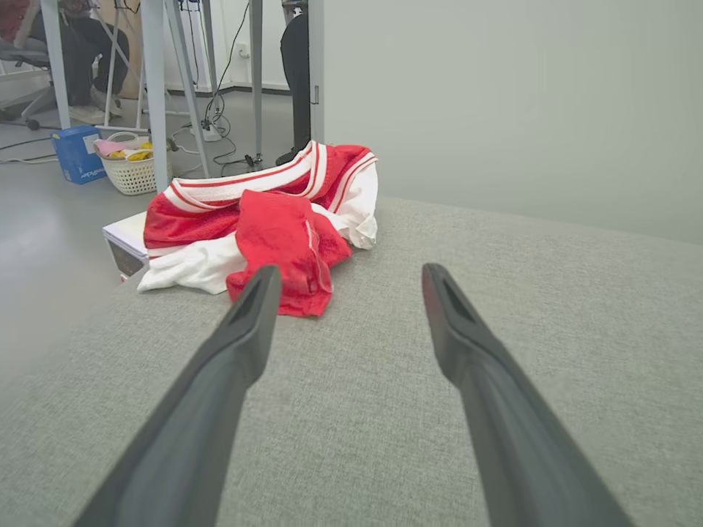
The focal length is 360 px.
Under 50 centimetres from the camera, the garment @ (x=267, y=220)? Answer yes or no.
yes

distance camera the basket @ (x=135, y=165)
111.4 centimetres

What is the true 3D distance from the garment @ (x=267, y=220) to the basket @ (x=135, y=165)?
110.2 centimetres

